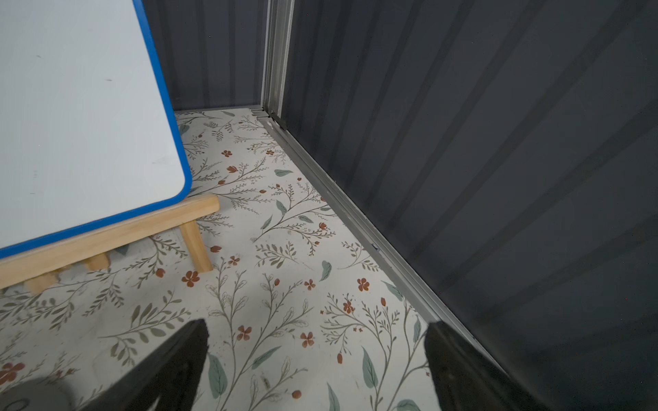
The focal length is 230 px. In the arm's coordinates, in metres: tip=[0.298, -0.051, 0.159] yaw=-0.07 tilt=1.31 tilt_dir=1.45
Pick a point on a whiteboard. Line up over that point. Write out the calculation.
Whiteboard: at (94, 166)
Spot straight below the gripper: (280, 405)
Error right in the image ~ -0.157 m
Error up in the image ~ 0.096 m
Image right, in the arm's axes = (cos(yaw), sin(yaw)) = (cos(-0.07), sin(-0.07)) = (0.998, -0.070)
Image up, in the arm's axes = (-sin(yaw), cos(yaw)) = (0.070, 0.998)
Move = error right * image right + error up * image up = -0.157 * (0.998, -0.070) + 0.096 * (0.070, 0.998) = (-0.150, 0.107) m
Target = tip + move = (0.298, -0.051) + (-0.150, 0.107) = (0.148, 0.056) m
Length of the move = sqrt((-0.150)**2 + 0.107**2) = 0.184 m
Lined up before moving (within 0.02 m)? 0.184 >= 0.02, so no
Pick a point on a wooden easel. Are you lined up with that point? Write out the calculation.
Wooden easel: at (87, 250)
Spot straight below the gripper: (280, 405)
Error right in the image ~ -0.151 m
Error up in the image ~ 0.059 m
Image right, in the arm's axes = (cos(yaw), sin(yaw)) = (cos(-0.07), sin(-0.07)) = (0.998, -0.070)
Image up, in the arm's axes = (-sin(yaw), cos(yaw)) = (0.070, 0.998)
Move = error right * image right + error up * image up = -0.151 * (0.998, -0.070) + 0.059 * (0.070, 0.998) = (-0.147, 0.069) m
Target = tip + move = (0.298, -0.051) + (-0.147, 0.069) = (0.151, 0.018) m
Length of the move = sqrt((-0.147)**2 + 0.069**2) = 0.162 m
Lined up (within 0.02 m)? 0.162 >= 0.02, so no
